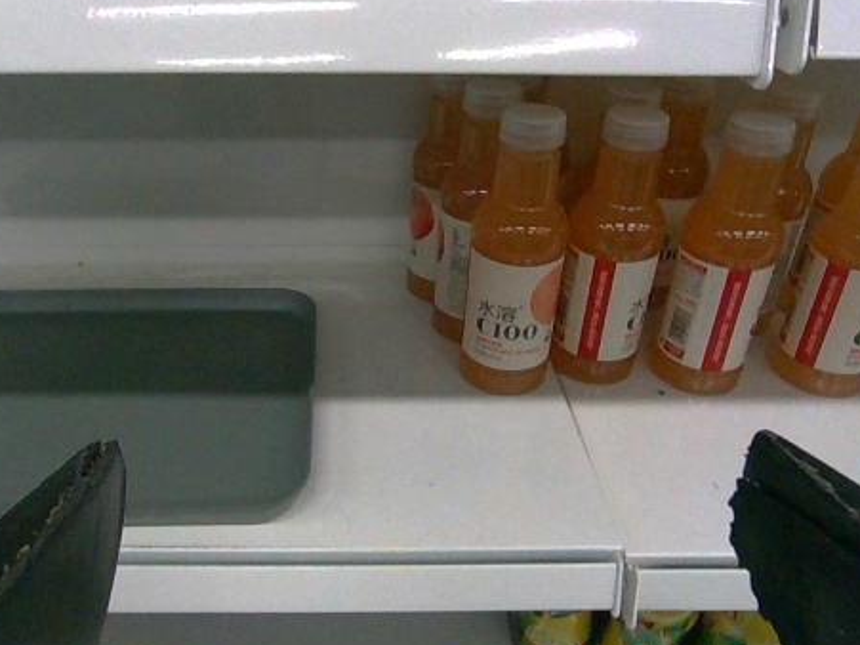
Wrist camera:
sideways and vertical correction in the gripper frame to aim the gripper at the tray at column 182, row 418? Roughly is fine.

left: 5 inches and down: 10 inches

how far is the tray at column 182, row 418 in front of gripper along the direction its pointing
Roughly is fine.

roughly 12 inches

